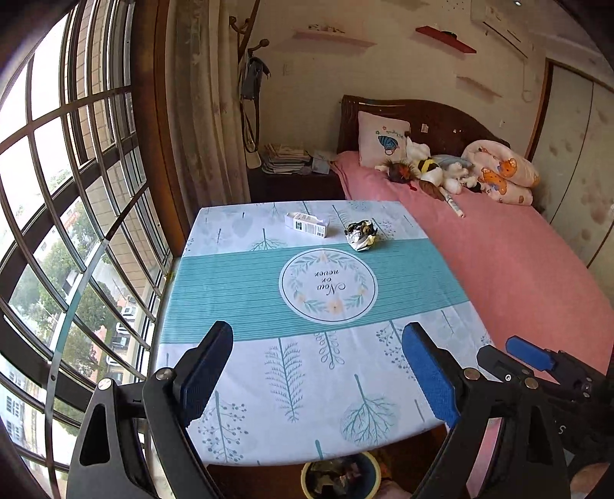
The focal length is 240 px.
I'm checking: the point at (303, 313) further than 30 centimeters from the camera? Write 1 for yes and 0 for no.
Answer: 1
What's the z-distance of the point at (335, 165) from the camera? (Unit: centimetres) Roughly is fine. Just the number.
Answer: 137
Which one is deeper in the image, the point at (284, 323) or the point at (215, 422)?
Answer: point at (284, 323)
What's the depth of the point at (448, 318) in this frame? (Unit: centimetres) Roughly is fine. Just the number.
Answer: 44
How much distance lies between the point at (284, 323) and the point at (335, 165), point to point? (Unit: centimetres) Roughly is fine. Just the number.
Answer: 119
